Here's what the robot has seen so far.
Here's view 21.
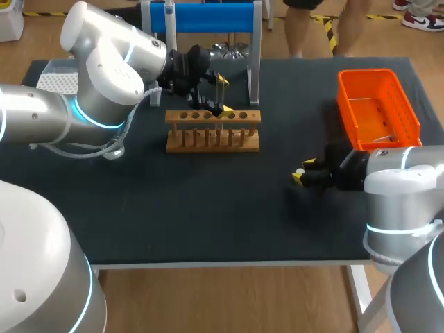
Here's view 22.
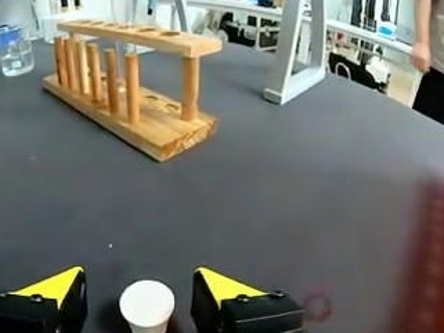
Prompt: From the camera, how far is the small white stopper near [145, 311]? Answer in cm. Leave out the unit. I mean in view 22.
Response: 9.6

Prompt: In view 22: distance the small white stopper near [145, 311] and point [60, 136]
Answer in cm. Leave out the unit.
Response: 20.0

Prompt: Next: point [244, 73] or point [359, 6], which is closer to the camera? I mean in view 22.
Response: point [244, 73]

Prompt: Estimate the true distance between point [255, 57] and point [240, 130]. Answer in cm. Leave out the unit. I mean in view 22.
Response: 28.4

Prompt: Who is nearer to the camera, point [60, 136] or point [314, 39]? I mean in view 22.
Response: point [60, 136]

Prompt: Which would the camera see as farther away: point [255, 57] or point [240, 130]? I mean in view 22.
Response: point [255, 57]

